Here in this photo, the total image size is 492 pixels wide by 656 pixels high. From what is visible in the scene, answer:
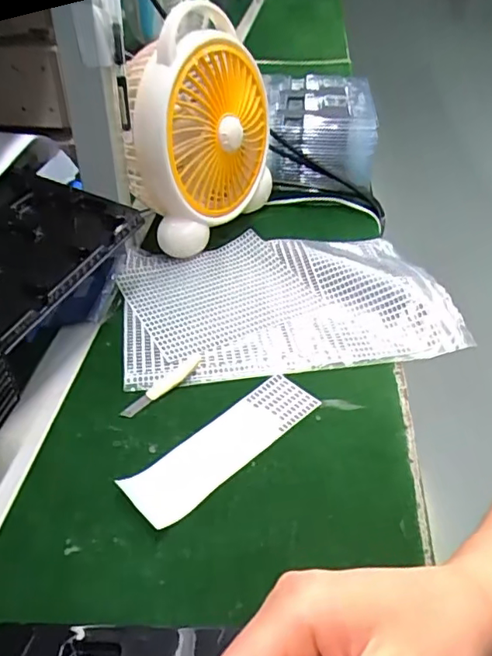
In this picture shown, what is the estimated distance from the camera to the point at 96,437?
451mm

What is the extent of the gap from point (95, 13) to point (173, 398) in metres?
0.343

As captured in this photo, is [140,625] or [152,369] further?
[152,369]

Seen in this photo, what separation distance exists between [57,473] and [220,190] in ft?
1.465

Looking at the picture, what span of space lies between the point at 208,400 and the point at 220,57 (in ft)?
1.350

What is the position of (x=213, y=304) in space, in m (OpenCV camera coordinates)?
(-0.034, -0.025, 0.588)

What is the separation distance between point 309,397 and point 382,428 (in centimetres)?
6.7

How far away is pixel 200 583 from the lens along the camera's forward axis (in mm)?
357

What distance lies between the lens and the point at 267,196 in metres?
0.777

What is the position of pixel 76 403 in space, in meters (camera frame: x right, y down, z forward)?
(-0.148, 0.066, 0.479)

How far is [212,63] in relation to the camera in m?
0.658

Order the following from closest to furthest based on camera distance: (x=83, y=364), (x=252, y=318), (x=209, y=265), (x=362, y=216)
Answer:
(x=83, y=364) → (x=252, y=318) → (x=209, y=265) → (x=362, y=216)

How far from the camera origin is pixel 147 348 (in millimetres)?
539

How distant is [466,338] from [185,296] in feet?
0.944

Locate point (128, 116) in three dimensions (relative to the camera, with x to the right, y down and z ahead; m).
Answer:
(-0.118, -0.212, 0.555)

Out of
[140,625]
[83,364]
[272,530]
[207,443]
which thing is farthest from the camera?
[83,364]

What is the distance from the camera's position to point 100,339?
54.8cm

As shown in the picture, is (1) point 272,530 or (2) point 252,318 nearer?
(1) point 272,530

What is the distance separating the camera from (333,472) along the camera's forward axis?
0.429 m

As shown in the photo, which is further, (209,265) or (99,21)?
(209,265)

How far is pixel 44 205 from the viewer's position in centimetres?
57.2

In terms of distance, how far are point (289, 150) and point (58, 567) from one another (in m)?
0.622

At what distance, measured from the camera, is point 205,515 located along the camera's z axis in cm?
39.7
